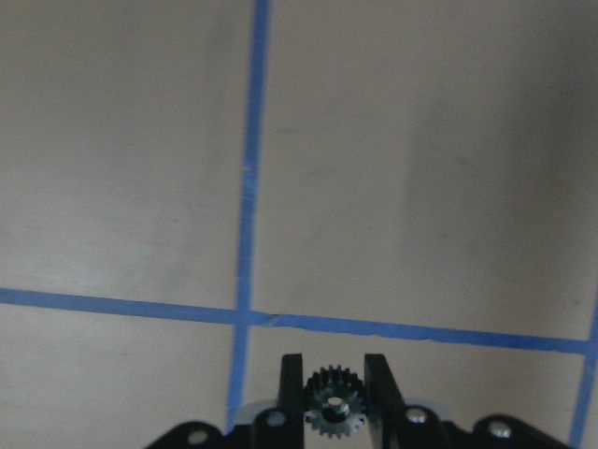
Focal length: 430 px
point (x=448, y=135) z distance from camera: 27 centimetres
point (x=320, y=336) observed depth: 28 centimetres
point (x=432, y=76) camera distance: 26 centimetres
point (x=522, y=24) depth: 26 centimetres
